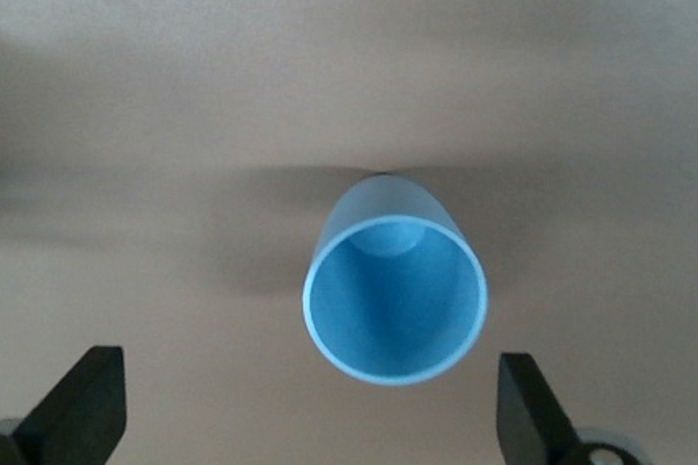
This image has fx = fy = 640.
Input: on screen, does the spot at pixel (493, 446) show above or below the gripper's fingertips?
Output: Below.
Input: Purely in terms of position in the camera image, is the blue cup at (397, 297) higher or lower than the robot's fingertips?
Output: Higher.
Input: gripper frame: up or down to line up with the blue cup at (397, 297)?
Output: Down.
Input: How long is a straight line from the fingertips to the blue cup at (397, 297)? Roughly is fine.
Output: 18 cm.
